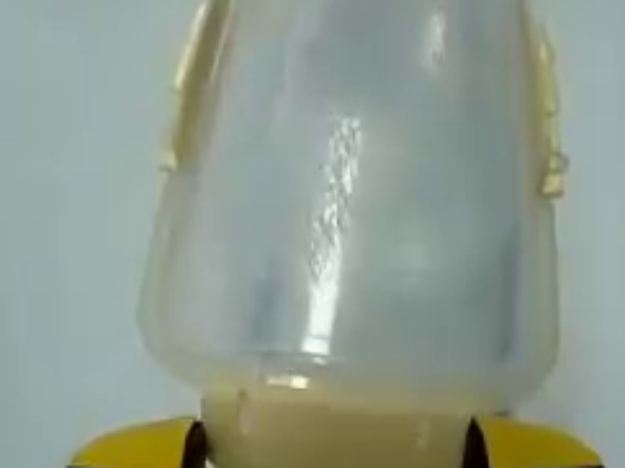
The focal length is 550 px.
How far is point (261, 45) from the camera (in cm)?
19.5
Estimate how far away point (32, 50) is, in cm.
33.1
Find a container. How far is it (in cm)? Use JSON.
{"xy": [351, 289], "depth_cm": 16.2}
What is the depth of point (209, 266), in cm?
16.6
